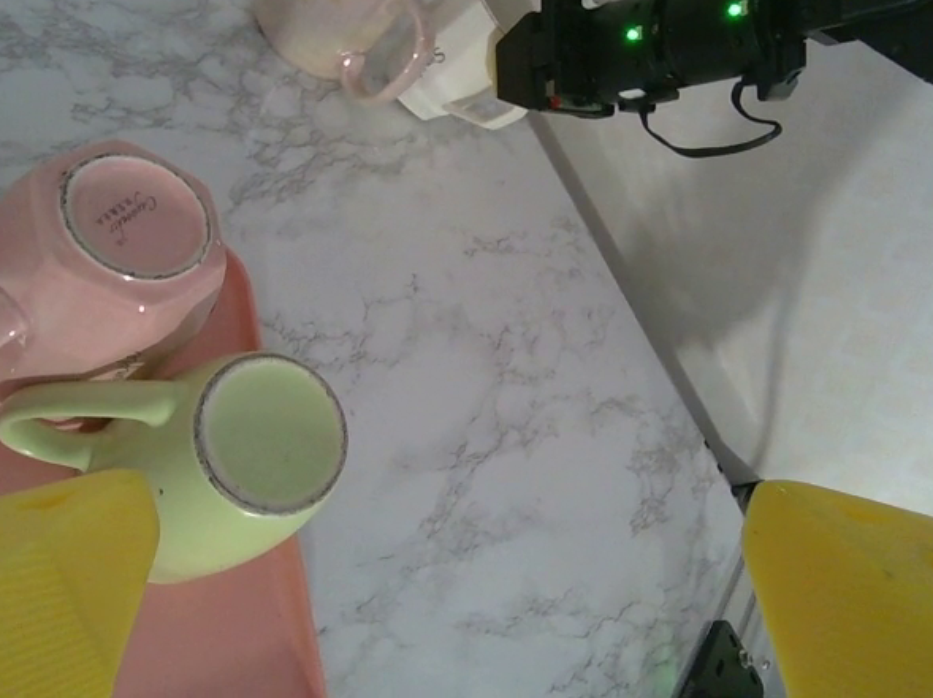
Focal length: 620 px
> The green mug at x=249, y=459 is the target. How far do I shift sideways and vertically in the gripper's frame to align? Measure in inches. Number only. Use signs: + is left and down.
(+2.6, +2.7)
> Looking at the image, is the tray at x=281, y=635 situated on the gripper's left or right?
left
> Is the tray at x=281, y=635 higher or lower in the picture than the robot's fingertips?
lower
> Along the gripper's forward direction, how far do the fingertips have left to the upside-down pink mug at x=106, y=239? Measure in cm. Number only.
10.7
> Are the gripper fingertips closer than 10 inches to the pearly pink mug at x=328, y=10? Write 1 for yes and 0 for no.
0
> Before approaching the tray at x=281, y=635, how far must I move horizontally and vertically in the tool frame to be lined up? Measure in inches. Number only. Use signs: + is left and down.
(+3.1, +7.8)
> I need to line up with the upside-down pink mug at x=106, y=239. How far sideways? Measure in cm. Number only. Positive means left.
+10.8
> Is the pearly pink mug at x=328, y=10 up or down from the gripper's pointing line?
up
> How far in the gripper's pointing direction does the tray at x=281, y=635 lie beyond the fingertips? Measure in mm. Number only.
106
